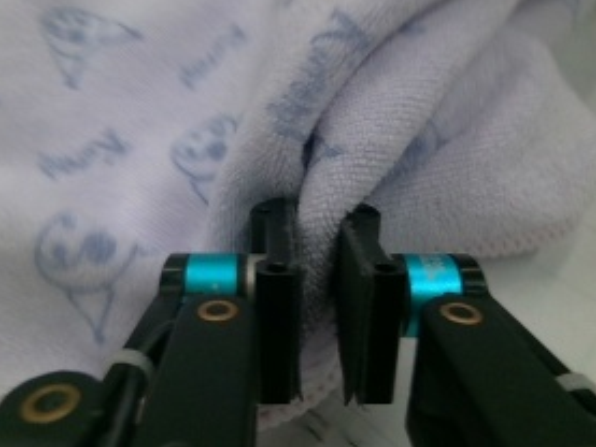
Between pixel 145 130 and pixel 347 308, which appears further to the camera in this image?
pixel 145 130

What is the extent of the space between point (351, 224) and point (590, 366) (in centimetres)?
7.0

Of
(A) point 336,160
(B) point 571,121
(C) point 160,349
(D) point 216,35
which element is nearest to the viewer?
(C) point 160,349

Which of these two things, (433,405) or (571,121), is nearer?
(433,405)

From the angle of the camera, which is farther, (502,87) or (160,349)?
(502,87)

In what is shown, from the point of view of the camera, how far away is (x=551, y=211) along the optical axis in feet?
0.33

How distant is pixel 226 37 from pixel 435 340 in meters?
0.11

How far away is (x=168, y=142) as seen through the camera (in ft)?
0.36

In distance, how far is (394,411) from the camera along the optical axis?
4.07 inches

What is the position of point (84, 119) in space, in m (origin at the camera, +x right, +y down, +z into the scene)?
(-0.052, -0.025, 0.110)

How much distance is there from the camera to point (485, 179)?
99 mm

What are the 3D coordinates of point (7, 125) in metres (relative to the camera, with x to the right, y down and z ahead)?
(-0.065, -0.022, 0.100)

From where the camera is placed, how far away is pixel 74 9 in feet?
0.42

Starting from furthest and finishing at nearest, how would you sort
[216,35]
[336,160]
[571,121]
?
1. [216,35]
2. [571,121]
3. [336,160]

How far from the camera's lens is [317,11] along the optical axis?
90 millimetres

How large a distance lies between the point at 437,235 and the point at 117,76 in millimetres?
90

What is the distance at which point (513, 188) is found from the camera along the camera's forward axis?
0.10 meters

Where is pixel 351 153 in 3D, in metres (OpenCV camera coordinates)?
(0.010, -0.013, 0.088)

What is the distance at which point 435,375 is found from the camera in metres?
0.07

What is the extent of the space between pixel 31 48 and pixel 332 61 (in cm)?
8.0

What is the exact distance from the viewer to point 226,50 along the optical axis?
131mm

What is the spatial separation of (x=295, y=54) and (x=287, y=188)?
2.6cm
